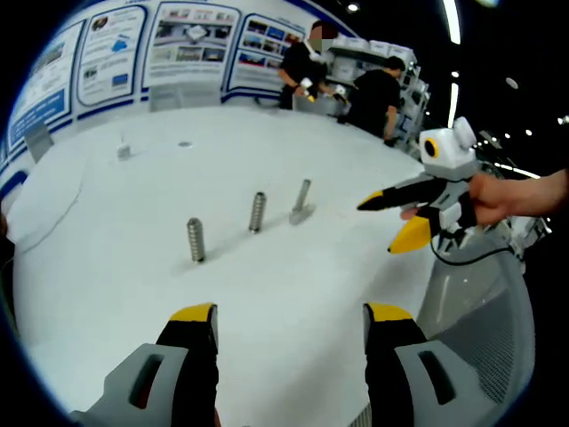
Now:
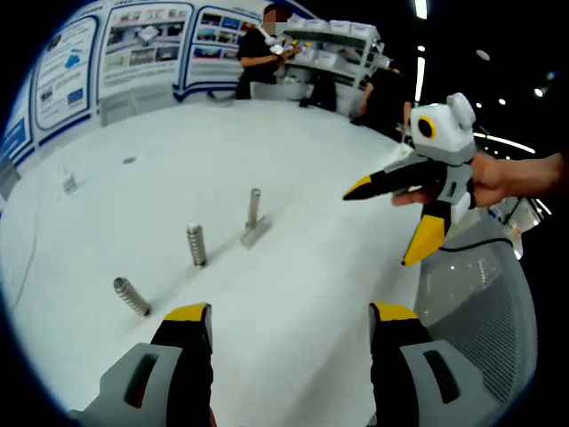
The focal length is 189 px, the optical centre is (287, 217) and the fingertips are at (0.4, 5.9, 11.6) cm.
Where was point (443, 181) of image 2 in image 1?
[440, 194]
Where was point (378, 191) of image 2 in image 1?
[388, 204]
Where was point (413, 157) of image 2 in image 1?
[423, 175]
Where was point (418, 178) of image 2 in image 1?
[425, 195]
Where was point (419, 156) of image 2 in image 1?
[427, 174]
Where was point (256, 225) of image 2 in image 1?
[301, 210]
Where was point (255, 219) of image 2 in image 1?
[302, 205]
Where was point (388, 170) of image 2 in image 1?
[399, 186]
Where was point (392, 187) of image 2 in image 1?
[401, 201]
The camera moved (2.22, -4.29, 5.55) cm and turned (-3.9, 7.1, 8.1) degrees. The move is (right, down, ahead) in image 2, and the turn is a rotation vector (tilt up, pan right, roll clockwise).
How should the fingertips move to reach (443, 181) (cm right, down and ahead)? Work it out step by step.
Same point in image 1: (440, 194)
Lens distortion: too large to triangulate
Depth ≈ 14.9 cm
Right of the camera ≈ 16.7 cm
Down from the camera ≈ -3.8 cm
From the fingertips = (right, down, depth) - fingertips = (16.7, -3.8, 14.9) - (0.4, 5.9, 11.6) = (16.3, -9.7, 3.3) cm
If I closed now, would that point be between the fingertips? no
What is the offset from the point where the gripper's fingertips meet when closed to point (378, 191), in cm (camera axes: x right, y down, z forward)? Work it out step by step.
Same point in image 1: (388, 204)
Lens distortion: too large to triangulate
Depth ≈ 22.6 cm
Right of the camera ≈ 11.9 cm
Down from the camera ≈ -3.4 cm
From the fingertips = (right, down, depth) - fingertips = (11.9, -3.4, 22.6) - (0.4, 5.9, 11.6) = (11.5, -9.3, 11.0) cm
If I closed now, would that point be between the fingertips? no
